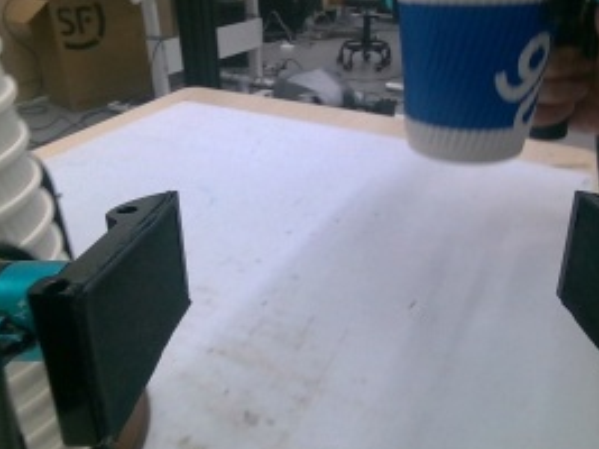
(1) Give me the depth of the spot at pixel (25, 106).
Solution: That's 259.3 centimetres.
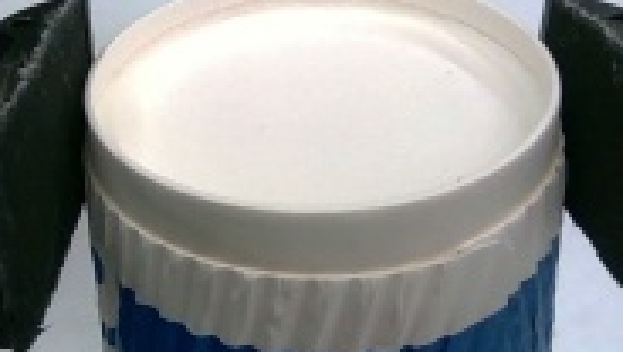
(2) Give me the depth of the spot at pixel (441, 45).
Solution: That's 10.0 centimetres.
